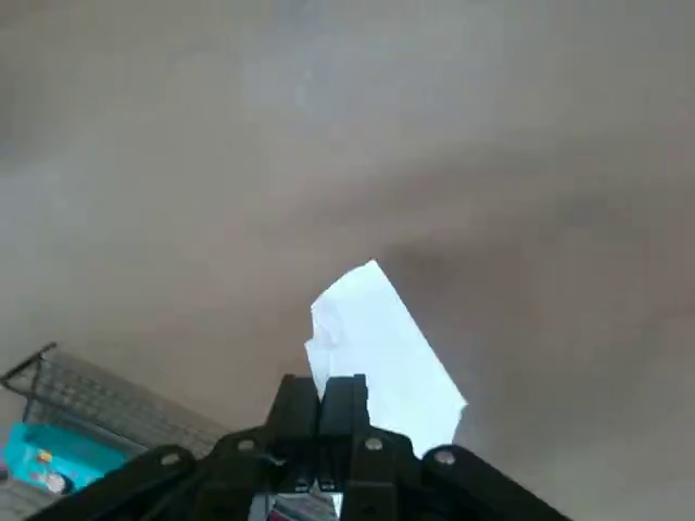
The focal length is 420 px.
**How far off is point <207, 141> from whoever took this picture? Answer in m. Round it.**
0.34 m

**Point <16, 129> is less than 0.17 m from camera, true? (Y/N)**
N

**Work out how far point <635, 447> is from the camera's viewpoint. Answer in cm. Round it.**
40 cm

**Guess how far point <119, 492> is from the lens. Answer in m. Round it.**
0.08 m

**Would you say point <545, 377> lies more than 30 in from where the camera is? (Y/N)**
N

